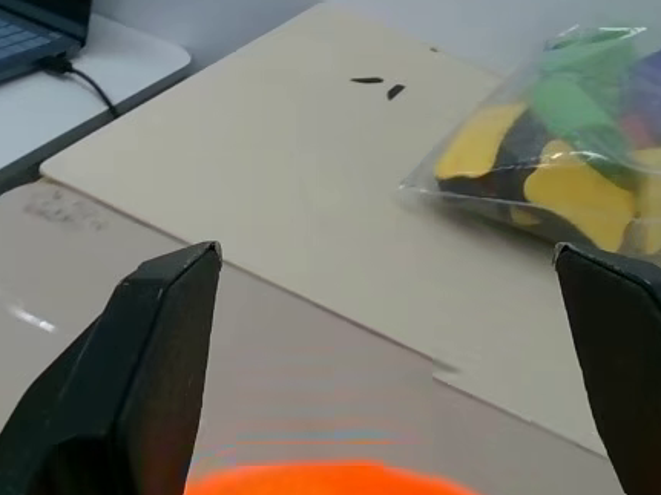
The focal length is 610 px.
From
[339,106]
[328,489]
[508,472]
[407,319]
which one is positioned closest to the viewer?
[328,489]

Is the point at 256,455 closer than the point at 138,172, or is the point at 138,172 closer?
the point at 256,455

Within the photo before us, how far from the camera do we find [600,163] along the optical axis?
310 mm

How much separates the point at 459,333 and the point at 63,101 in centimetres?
37.3

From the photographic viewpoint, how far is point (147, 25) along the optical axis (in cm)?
61.5

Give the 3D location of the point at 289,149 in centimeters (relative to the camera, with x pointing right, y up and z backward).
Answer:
(-2.4, 5.7, -35.2)

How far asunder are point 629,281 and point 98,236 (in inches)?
8.66

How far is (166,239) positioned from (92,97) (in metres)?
0.288

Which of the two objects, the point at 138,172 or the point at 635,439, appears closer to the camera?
the point at 635,439

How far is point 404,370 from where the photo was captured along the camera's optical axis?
244 mm

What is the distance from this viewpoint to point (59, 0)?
0.533 m

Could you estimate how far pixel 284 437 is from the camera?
0.201 m

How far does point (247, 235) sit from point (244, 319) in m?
0.053

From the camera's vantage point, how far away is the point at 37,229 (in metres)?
0.245

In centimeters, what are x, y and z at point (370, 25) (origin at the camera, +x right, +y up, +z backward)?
(3.7, 20.3, -54.7)

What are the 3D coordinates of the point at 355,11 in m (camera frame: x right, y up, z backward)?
(0.023, 0.219, -0.555)

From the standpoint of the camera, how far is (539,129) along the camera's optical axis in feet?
1.042

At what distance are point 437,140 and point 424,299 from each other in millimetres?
166

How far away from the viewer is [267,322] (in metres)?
0.243

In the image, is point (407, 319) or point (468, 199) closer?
point (407, 319)

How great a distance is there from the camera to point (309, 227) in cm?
30.0

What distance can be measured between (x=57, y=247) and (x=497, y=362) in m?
0.188

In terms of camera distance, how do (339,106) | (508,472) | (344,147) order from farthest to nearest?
(339,106) > (344,147) > (508,472)
